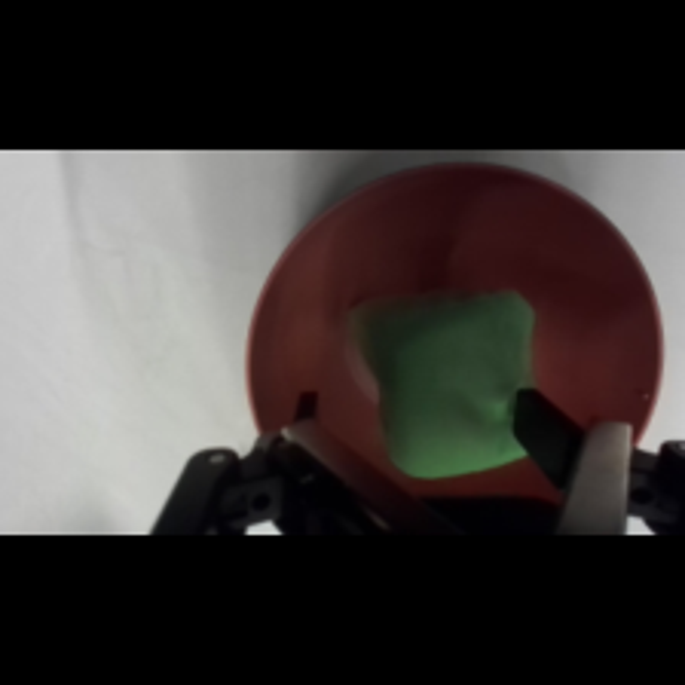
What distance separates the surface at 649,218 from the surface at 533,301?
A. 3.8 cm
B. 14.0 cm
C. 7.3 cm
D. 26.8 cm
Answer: C
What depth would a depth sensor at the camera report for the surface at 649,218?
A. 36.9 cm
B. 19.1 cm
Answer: B
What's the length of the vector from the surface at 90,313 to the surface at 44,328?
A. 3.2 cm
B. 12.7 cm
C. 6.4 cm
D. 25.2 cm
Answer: A
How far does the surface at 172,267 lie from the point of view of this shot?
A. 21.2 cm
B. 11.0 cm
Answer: A
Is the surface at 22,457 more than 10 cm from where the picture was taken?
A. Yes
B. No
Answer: A
